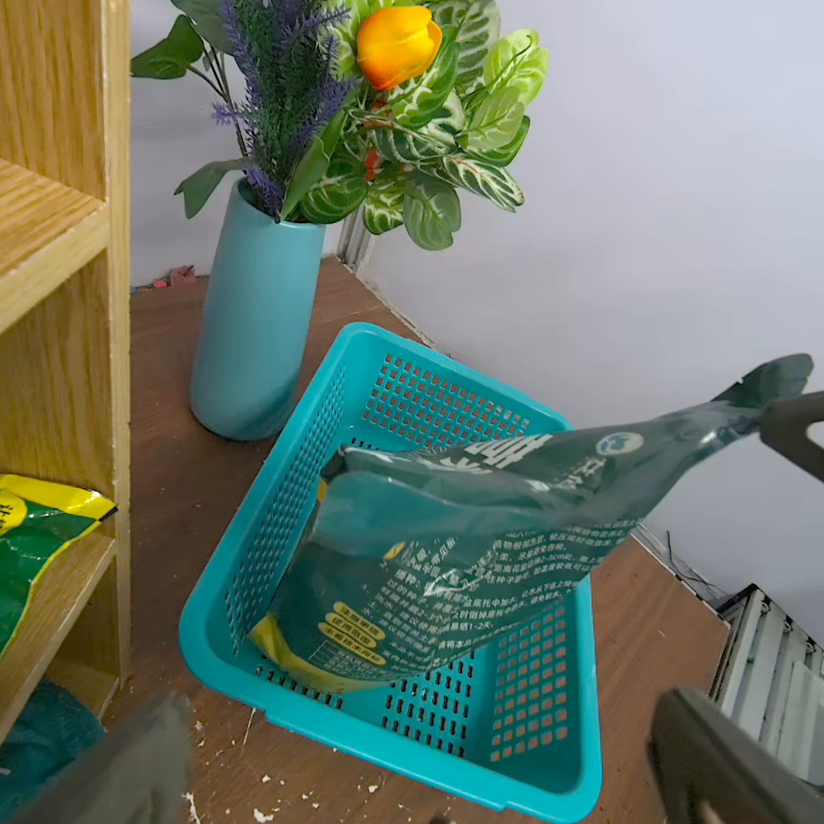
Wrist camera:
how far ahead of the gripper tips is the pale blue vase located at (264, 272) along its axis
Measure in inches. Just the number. 13.6
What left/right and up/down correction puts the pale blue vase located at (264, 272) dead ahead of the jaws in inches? left: 4.5, then up: 0.1
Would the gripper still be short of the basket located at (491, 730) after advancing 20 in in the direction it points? No.
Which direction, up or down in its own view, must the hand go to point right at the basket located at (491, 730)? down
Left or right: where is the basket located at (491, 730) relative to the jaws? right
